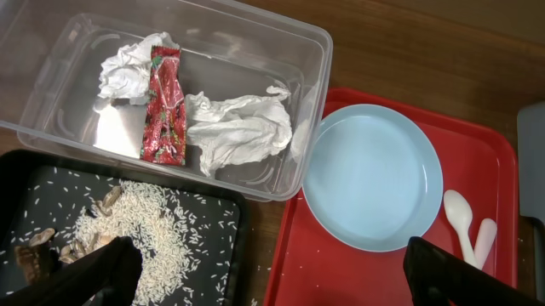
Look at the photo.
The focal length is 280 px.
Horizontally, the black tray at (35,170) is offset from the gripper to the left.
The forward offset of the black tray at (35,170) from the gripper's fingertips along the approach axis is 21 centimetres.
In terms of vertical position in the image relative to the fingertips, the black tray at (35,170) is further up.
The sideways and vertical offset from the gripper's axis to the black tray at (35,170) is 28 centimetres to the left and 9 centimetres down.
